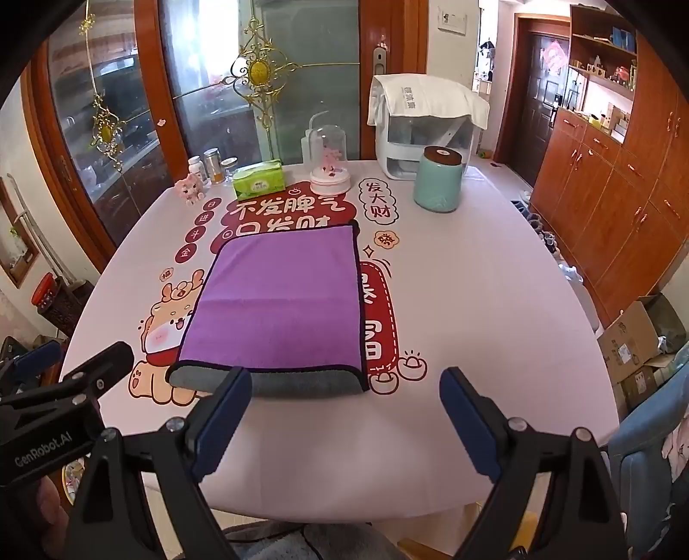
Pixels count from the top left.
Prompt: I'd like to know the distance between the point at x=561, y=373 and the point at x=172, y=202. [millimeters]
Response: 1075 millimeters

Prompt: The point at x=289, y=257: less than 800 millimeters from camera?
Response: yes

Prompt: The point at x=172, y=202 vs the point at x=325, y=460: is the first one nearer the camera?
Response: no

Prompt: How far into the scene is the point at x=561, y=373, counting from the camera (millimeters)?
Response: 314 millimeters

